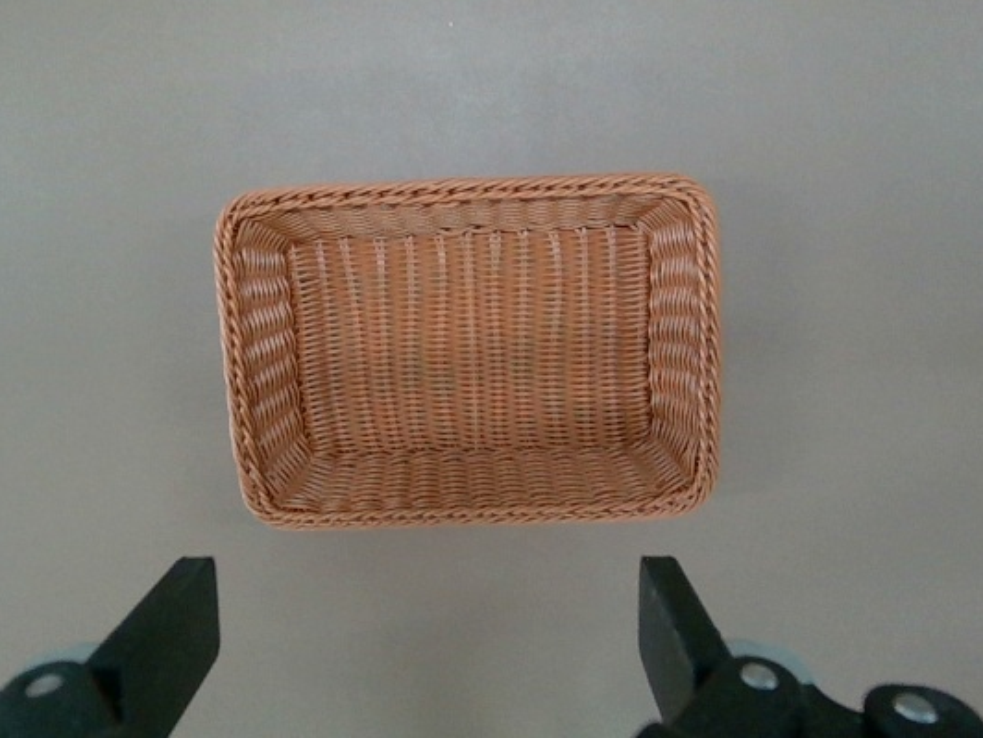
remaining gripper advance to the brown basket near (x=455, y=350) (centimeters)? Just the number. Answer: 38.8
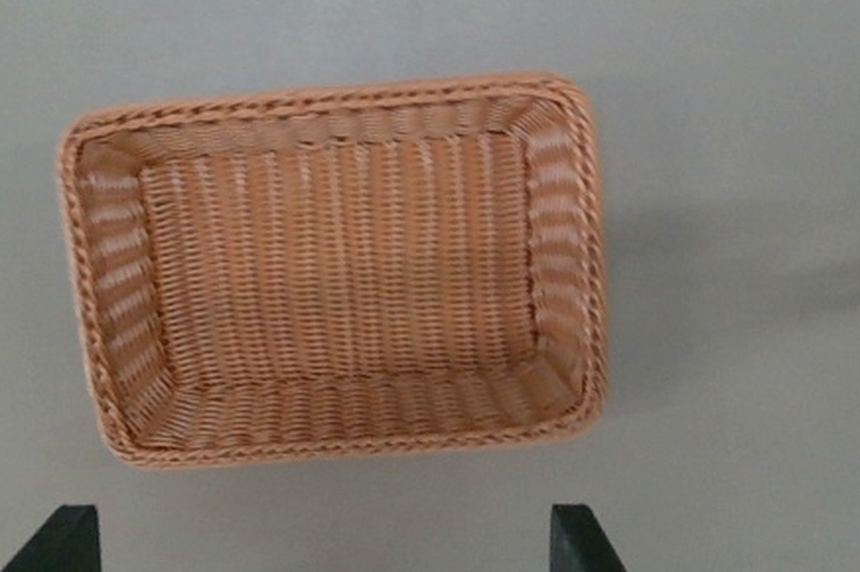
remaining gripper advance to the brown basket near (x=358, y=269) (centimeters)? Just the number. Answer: 38.8
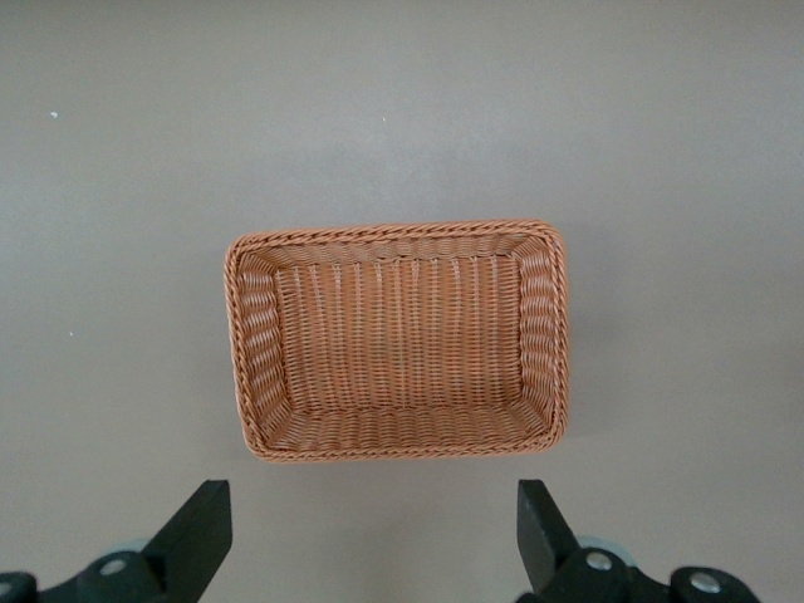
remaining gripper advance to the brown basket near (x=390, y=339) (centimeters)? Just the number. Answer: 38.8
